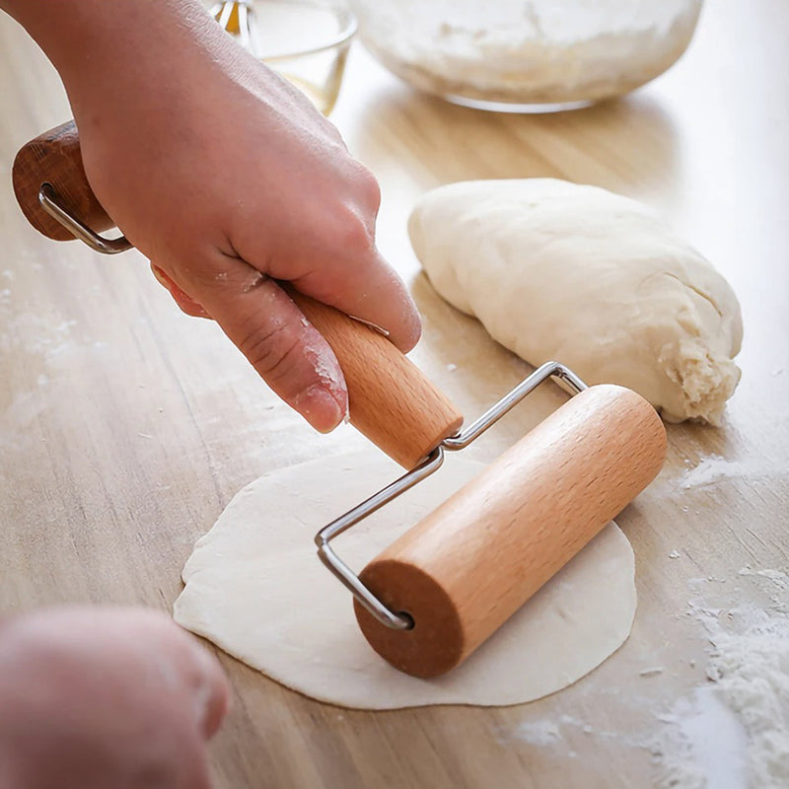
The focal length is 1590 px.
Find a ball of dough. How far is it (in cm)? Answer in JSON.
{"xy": [586, 288], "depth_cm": 57.4}
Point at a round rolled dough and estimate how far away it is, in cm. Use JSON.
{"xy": [320, 620], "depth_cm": 48.7}
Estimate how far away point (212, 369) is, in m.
0.599
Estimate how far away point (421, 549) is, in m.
0.445
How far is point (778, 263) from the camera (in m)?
0.658
